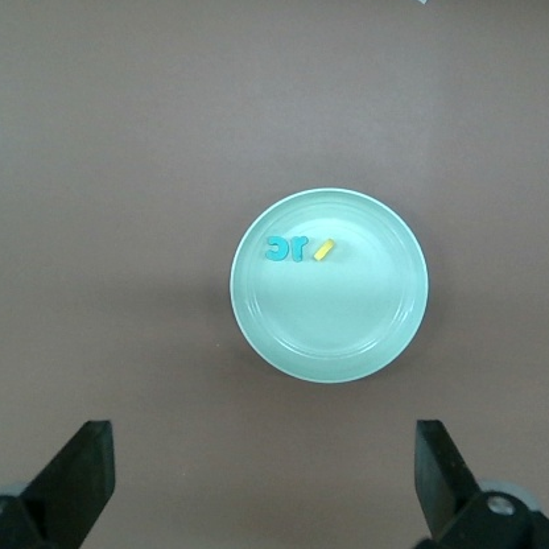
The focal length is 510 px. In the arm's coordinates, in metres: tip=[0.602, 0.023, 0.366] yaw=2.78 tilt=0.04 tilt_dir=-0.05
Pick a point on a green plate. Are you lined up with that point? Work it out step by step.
Green plate: pixel (330, 318)
Spot straight below the gripper: (304, 261)
Error right in the image ≈ 0.027 m
Error up in the image ≈ -0.059 m
Image right, in the arm's axes = (cos(yaw), sin(yaw)) = (cos(2.78), sin(2.78)) = (-0.935, 0.354)
Image up, in the arm's axes = (-sin(yaw), cos(yaw)) = (-0.354, -0.935)
Move = error right * image right + error up * image up = 0.027 * (-0.935, 0.354) + (-0.059) * (-0.354, -0.935) = (-0.004, 0.065) m
Goal = tip + move = (0.602, 0.023) + (-0.004, 0.065) = (0.598, 0.088) m
Length of the move = sqrt((-0.004)^2 + 0.065^2) = 0.065 m
Lined up (within 0.02 m)? 0.065 >= 0.02, so no
